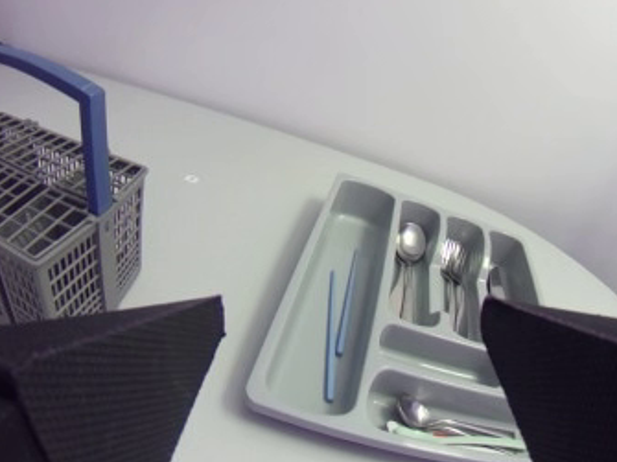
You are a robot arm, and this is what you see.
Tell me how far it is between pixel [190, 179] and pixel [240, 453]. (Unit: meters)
The 3D distance between pixel [190, 179] and pixel [240, 453] comes to 0.392 m.
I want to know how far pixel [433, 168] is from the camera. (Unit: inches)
The camera is separated from pixel [433, 168] by 30.6 in.
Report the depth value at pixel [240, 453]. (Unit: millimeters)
Pixel [240, 453] has a depth from the camera of 280 mm.
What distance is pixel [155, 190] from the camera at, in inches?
The distance from the camera to pixel [155, 190] is 20.7 in.
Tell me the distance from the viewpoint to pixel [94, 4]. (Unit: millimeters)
Pixel [94, 4] has a depth from the camera of 746 mm.
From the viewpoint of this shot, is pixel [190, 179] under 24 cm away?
No.
